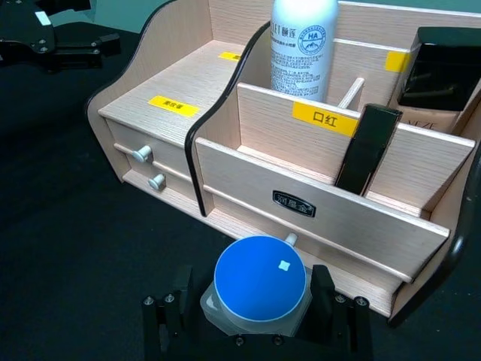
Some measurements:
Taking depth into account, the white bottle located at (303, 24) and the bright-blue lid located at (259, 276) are fifteen centimetres apart.
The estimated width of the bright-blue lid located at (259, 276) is five centimetres.
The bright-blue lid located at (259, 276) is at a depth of seventeen centimetres.
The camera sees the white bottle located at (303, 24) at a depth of eighteen centimetres.
